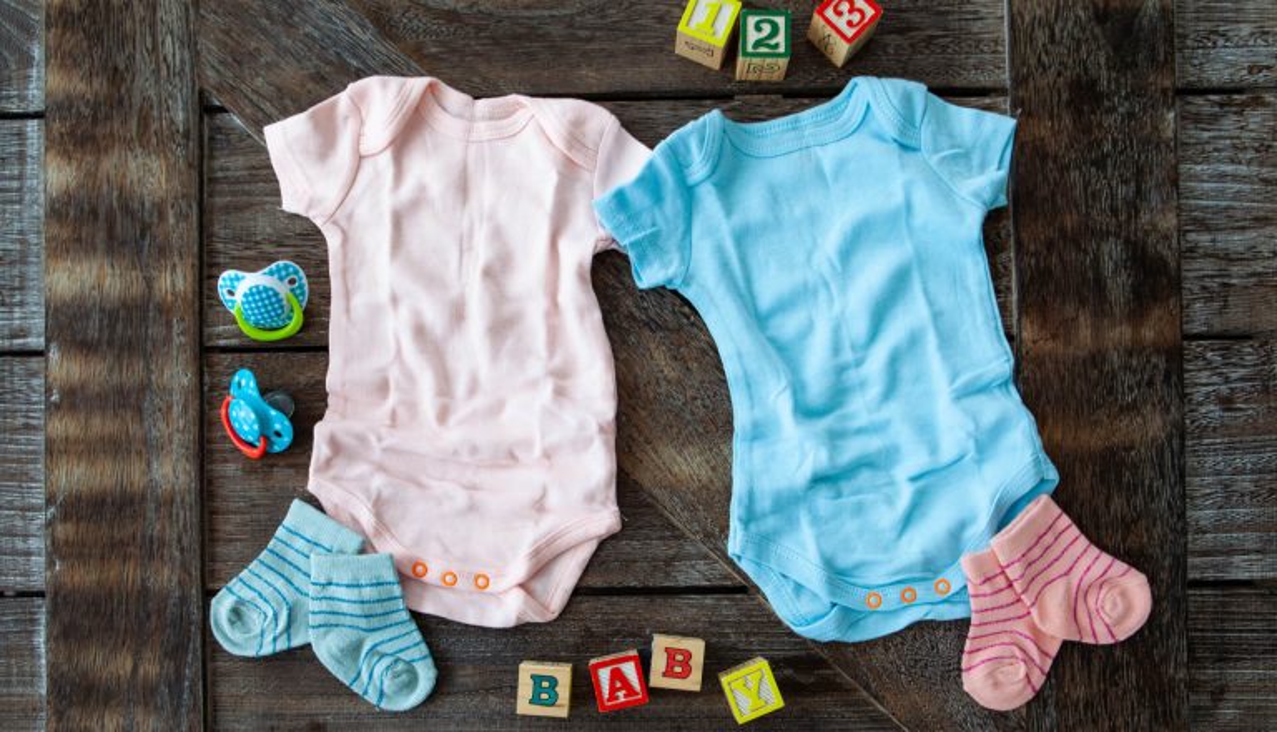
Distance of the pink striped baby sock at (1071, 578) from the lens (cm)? Approx. 66.8 cm
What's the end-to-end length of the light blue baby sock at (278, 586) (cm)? Approx. 9.1 cm
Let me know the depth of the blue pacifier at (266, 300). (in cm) Approx. 66.2 cm
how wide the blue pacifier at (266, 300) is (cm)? Approx. 4.8 cm
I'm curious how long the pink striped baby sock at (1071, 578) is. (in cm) Approx. 9.0 cm
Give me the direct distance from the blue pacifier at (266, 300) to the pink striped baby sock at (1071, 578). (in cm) Approx. 46.6 cm
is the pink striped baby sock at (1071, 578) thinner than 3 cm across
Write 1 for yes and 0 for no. 0
